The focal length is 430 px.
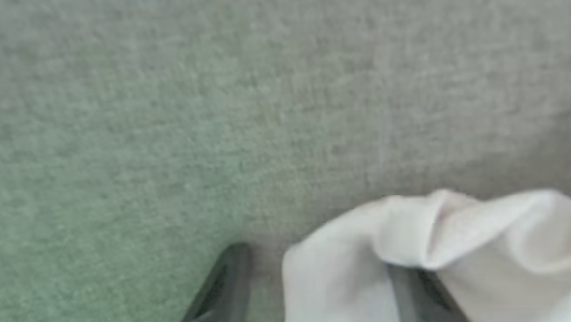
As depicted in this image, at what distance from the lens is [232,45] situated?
84 mm

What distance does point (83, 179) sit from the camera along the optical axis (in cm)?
8.9

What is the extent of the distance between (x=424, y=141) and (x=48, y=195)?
0.077m

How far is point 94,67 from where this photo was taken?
8.6 centimetres

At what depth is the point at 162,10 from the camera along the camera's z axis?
8.3 centimetres

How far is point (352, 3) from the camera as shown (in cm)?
8.2

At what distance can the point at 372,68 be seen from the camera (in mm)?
84

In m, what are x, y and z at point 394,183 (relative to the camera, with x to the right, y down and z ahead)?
(0.022, 0.005, 0.088)

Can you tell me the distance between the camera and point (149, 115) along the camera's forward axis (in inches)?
3.41

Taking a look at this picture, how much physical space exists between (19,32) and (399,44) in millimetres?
71

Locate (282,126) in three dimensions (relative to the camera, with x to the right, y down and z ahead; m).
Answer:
(-0.001, -0.007, 0.086)

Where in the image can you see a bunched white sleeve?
[553, 306]

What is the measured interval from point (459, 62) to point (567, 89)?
0.077ft

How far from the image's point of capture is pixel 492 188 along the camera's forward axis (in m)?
0.087
